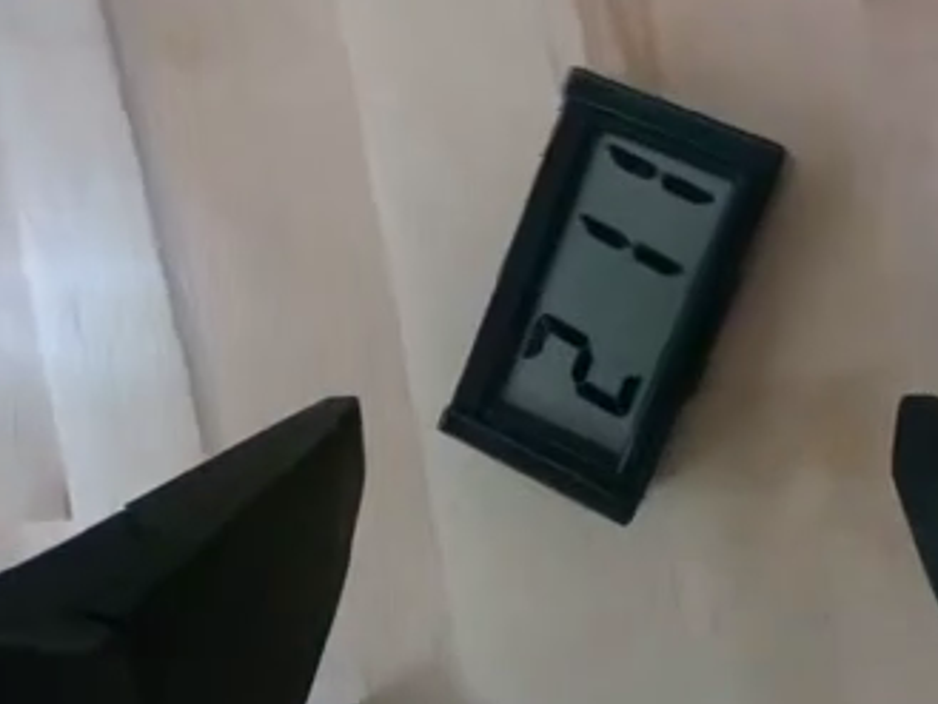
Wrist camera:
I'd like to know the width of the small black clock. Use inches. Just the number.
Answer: 1.3
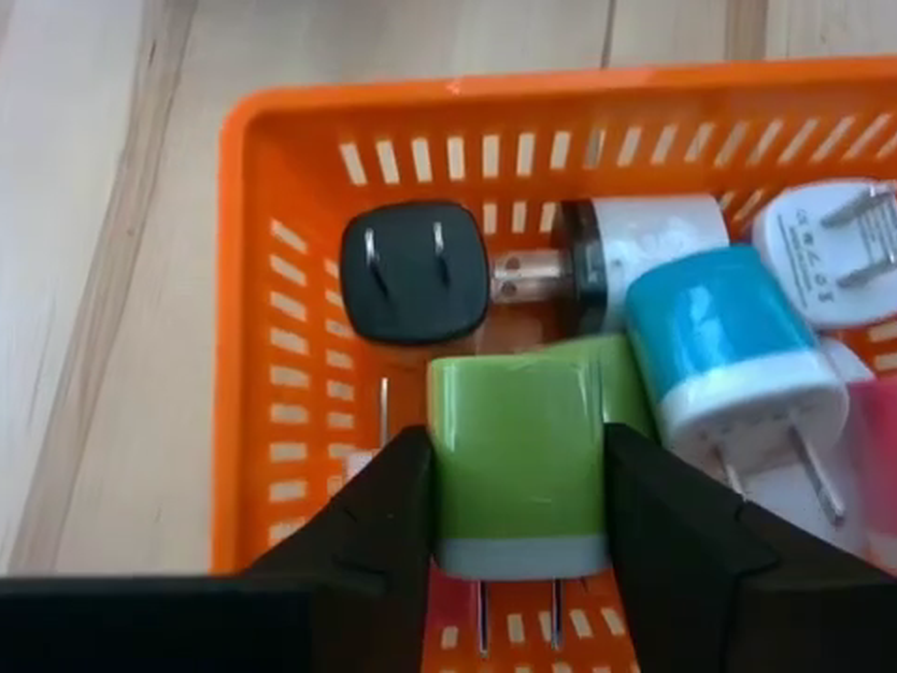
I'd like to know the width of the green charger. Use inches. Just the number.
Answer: 0.9
